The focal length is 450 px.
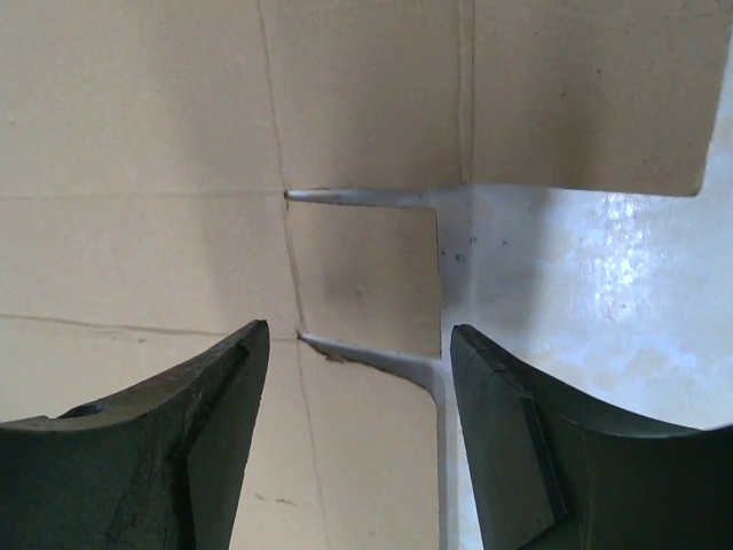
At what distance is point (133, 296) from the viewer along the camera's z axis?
200 mm

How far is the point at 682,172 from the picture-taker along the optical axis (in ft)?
0.407

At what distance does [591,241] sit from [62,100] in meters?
0.198

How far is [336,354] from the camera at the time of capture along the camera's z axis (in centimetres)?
18.1

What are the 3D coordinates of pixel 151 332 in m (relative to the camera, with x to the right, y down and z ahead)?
(-0.099, 0.025, 0.206)

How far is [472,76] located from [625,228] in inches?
2.54

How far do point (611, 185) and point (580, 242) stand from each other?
0.019m

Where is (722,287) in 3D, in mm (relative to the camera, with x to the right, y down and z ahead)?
(106, 3, 133)

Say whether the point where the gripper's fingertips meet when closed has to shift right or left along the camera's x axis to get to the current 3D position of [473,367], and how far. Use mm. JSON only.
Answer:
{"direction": "right", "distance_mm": 33}

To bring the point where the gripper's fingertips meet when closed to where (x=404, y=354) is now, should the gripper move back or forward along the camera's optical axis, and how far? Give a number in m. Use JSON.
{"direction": "forward", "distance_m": 0.023}

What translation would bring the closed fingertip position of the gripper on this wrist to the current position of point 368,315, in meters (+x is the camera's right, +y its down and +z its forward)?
(0.004, -0.006, 0.021)

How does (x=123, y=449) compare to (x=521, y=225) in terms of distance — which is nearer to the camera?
(x=123, y=449)

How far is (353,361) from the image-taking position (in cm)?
18.0

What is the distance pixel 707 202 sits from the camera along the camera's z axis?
12.5cm

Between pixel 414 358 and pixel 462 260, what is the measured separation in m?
0.044

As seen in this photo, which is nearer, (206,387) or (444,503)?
(206,387)

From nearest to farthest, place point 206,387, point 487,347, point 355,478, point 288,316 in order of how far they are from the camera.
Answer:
point 206,387 → point 487,347 → point 288,316 → point 355,478

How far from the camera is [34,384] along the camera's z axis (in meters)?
0.247

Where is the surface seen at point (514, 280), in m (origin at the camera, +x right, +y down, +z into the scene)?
(0.049, 0.001, 0.149)

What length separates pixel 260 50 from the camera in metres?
0.143

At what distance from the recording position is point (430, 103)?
13.5 centimetres

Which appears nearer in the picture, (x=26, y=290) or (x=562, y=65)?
(x=562, y=65)

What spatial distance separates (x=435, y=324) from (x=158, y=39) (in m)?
0.138

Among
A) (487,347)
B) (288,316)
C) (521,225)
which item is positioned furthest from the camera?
(288,316)

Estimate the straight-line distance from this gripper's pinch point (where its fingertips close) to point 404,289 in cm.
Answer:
2.7

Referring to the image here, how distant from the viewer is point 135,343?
211 mm

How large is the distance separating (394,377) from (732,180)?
4.88 inches
